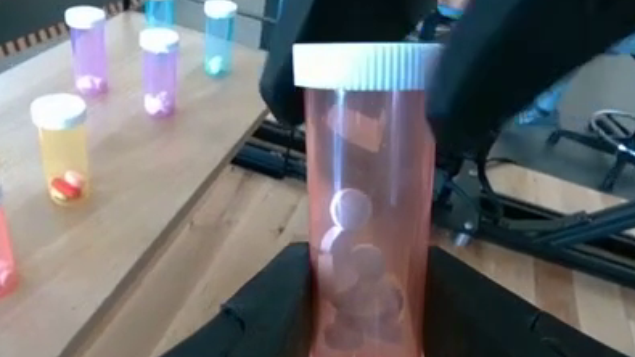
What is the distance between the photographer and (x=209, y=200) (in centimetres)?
55.3

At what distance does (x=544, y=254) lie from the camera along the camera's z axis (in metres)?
0.564

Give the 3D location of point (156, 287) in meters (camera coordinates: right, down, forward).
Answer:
(-0.139, 0.094, 0.452)

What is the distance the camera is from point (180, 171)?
349 mm

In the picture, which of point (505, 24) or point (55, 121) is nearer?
point (505, 24)

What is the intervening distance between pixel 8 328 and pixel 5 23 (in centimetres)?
284.1

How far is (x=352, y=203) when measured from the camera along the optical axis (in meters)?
0.090

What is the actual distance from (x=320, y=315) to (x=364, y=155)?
0.031m

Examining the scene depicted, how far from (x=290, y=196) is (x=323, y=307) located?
0.485 metres

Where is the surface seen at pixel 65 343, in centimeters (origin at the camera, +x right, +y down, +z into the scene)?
(-11.4, 7.5, 23.6)

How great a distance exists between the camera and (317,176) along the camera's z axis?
0.304 ft

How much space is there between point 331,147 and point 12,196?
0.919 feet

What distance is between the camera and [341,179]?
8.9cm

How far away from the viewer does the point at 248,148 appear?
2.007 feet

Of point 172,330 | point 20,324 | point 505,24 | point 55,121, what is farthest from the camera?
point 172,330

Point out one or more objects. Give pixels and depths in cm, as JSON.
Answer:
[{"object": "translucent pink-orange bottle", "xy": [367, 208], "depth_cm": 8.9}, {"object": "light-wood shelf", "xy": [155, 214], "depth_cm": 31.3}]

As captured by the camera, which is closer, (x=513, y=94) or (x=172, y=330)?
(x=513, y=94)

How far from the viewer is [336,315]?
0.094 m
